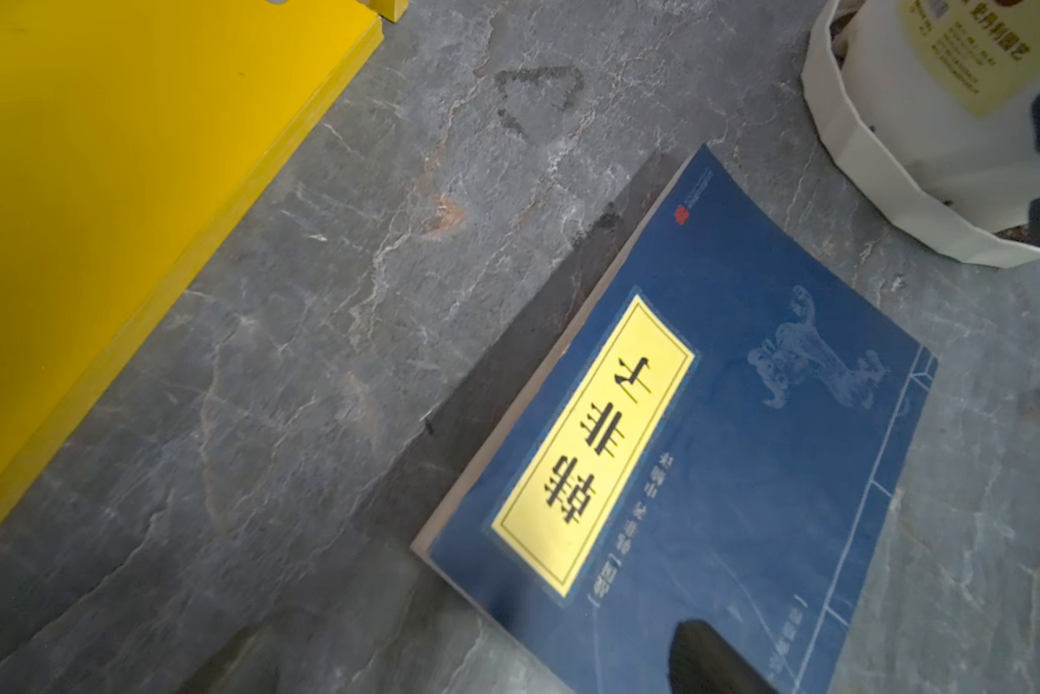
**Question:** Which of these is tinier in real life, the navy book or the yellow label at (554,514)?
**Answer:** The yellow label.

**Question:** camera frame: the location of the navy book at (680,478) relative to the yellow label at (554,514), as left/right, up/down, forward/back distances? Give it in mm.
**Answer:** Right 44 millimeters, up 6 millimeters and forward 18 millimeters.

